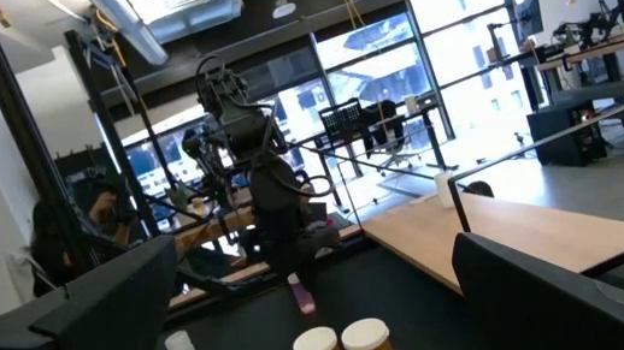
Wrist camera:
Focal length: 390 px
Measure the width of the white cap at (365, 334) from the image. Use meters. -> The true width of the white cap at (365, 334) is 0.044 meters.
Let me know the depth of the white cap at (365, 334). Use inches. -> Along the camera's viewing axis, the white cap at (365, 334) is 14.5 inches out.
